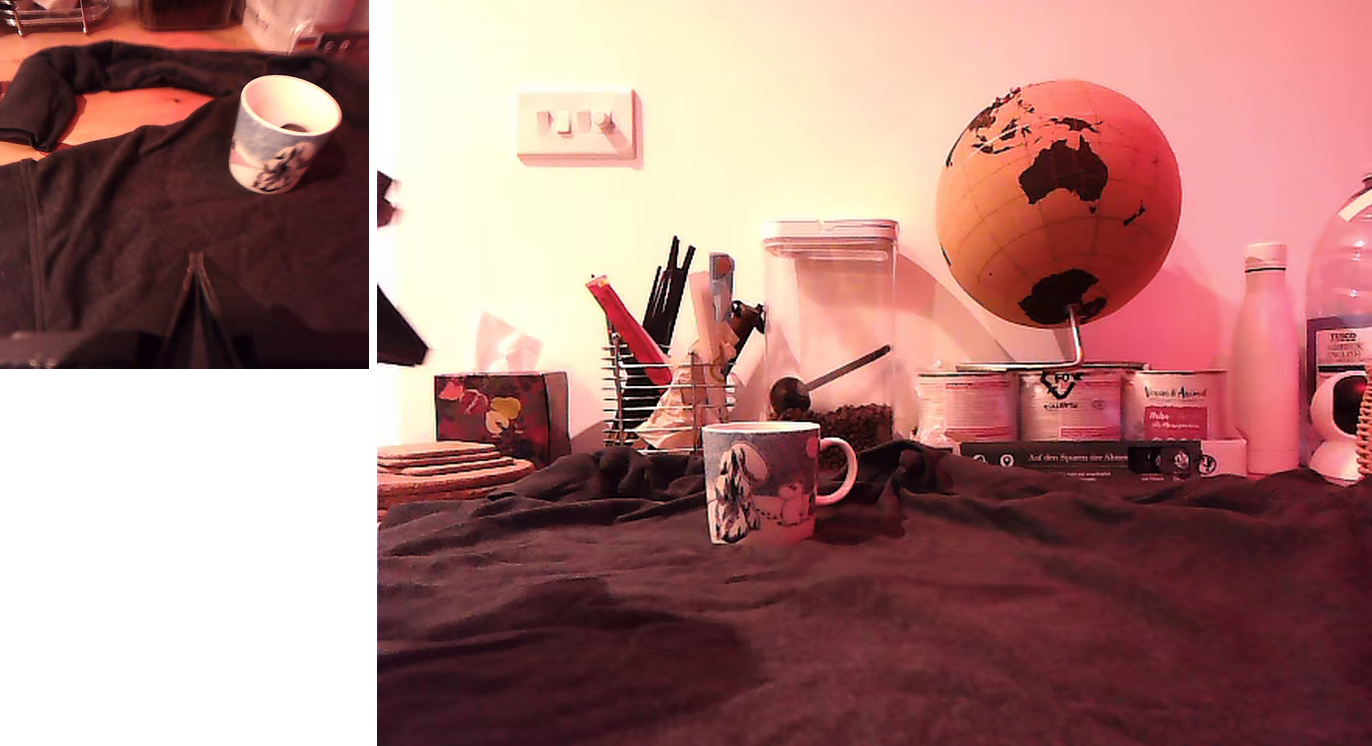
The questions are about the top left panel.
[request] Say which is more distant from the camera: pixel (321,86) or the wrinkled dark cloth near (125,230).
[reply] Pixel (321,86) is further away.
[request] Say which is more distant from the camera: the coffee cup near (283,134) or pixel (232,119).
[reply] Pixel (232,119) is further away.
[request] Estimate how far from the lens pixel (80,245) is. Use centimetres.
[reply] Roughly 26.5 cm from the viewpoint.
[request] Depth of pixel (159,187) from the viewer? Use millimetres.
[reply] Somewhere near 316 mm.
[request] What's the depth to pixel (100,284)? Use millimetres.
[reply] 250 mm.
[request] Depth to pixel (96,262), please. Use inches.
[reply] About 10.2 in.
